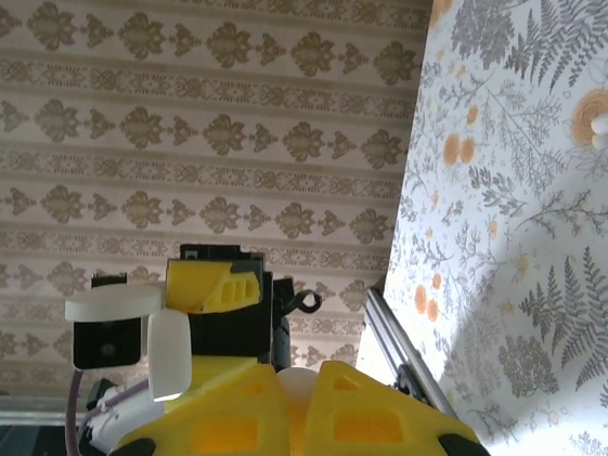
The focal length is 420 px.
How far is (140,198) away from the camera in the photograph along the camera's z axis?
0.727m

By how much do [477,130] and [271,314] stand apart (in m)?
0.320

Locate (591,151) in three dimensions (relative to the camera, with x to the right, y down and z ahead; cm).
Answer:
(20.6, -5.5, 30.7)

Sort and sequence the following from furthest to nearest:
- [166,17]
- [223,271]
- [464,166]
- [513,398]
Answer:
[166,17], [464,166], [513,398], [223,271]

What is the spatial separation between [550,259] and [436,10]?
0.412 metres

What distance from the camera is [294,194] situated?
753mm

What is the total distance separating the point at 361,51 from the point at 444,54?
17.6cm

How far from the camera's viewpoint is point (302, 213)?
76.5 centimetres

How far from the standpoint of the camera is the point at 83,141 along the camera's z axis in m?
0.688

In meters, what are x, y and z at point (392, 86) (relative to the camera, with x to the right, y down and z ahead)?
(0.149, -0.238, 0.712)

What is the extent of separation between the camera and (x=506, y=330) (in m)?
0.389

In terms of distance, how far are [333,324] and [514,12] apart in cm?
60.5

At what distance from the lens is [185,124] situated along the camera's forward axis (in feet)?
2.287

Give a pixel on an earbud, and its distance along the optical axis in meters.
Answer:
[294,383], 0.080 meters

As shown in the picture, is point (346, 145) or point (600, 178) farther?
point (346, 145)

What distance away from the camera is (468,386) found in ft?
1.459

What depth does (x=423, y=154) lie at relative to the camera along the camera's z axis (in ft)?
1.979

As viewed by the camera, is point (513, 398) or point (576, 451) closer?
point (576, 451)
